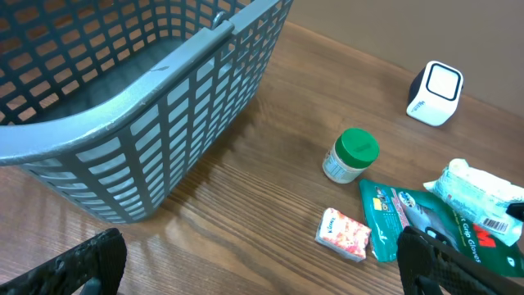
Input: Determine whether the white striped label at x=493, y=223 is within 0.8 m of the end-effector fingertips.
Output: Yes.
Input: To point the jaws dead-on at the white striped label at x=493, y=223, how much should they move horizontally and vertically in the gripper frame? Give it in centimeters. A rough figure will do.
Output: Right by 33 cm, down by 19 cm.
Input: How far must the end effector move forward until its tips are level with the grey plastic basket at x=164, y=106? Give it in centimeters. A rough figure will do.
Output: About 11 cm.
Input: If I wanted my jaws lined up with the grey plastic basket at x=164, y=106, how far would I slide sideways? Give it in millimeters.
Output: Left by 70 mm.
